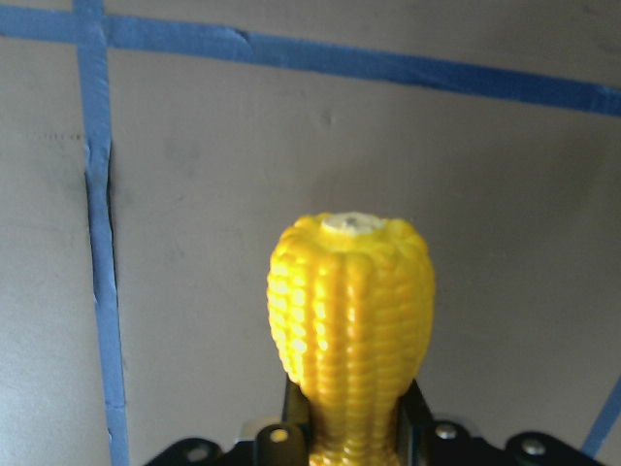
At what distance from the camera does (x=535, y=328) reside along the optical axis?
0.191 meters

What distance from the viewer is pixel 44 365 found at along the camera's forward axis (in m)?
0.208

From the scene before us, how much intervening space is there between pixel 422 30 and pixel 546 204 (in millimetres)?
79

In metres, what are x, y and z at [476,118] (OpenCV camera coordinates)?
(0.056, -0.039, 0.155)

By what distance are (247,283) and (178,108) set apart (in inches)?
2.91

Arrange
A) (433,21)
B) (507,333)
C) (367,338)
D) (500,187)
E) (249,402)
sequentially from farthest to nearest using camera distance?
(249,402), (507,333), (500,187), (433,21), (367,338)

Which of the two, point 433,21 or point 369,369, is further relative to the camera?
point 433,21

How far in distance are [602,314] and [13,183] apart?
0.242 metres

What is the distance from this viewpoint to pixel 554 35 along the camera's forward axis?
14.4 centimetres

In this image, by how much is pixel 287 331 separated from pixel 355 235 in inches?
1.29

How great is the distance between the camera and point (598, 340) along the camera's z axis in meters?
0.193

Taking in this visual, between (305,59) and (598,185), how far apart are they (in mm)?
115

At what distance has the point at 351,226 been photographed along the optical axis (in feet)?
0.396

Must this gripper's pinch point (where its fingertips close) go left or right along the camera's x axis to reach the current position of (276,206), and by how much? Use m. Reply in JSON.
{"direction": "left", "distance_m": 0.027}

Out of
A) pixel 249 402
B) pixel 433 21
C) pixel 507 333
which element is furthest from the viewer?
pixel 249 402

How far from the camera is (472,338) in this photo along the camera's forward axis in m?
0.195

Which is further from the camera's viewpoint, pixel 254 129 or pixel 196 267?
pixel 196 267

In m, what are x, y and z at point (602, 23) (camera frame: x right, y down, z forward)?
(0.091, -0.066, 0.142)

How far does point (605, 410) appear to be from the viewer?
210 millimetres

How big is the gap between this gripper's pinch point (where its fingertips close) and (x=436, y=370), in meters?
0.060

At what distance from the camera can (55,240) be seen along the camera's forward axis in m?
0.180

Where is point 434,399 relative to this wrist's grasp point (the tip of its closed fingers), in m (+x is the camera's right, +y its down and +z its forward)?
(0.044, 0.020, 0.049)

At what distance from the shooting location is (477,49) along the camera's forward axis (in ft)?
0.480

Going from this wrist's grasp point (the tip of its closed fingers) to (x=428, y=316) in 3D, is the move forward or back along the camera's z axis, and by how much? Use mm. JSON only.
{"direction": "back", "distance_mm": 31}

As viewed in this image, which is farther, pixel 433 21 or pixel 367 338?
pixel 433 21

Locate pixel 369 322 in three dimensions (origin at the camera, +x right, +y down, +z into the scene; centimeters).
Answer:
(1.4, 2.4, 11.7)

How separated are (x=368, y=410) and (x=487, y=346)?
0.092 meters
